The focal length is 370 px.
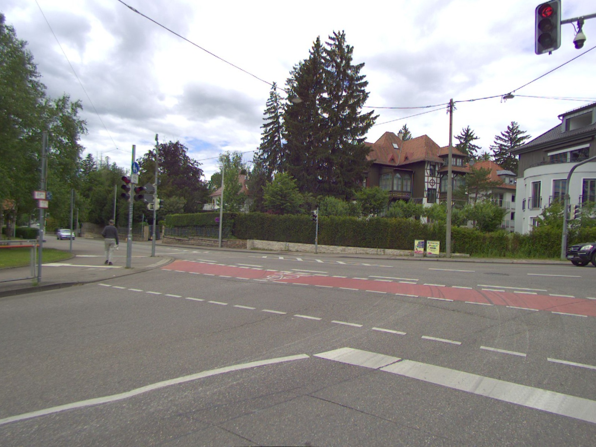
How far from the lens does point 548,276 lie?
39.2 feet

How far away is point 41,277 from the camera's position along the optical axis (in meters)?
9.42

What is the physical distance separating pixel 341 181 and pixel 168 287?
36094mm

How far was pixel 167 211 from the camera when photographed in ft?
169

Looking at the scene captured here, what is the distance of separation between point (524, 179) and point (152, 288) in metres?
36.7

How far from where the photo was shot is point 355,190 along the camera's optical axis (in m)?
37.9

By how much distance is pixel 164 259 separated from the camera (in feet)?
50.6

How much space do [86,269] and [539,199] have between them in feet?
118

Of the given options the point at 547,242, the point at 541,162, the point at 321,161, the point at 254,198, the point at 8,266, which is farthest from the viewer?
the point at 254,198

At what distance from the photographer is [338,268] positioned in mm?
13285

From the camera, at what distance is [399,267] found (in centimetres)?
1399

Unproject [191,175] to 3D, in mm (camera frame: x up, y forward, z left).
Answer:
(9935, 77722, 22871)

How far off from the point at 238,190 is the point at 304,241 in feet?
112

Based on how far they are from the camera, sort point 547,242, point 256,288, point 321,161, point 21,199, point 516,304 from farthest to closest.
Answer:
point 321,161 > point 547,242 > point 21,199 > point 256,288 > point 516,304

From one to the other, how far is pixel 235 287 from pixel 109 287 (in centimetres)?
309

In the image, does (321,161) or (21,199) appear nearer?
(21,199)

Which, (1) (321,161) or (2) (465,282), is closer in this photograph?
(2) (465,282)

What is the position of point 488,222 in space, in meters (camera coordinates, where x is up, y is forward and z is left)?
(0.13, 38.32, -19.38)

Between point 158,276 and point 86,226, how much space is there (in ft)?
243

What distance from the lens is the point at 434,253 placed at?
24.9 m

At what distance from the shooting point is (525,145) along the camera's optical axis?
38.7 meters

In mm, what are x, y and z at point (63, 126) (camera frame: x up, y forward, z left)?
(5158, 19832, 13045)

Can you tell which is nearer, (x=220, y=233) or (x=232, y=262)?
(x=232, y=262)
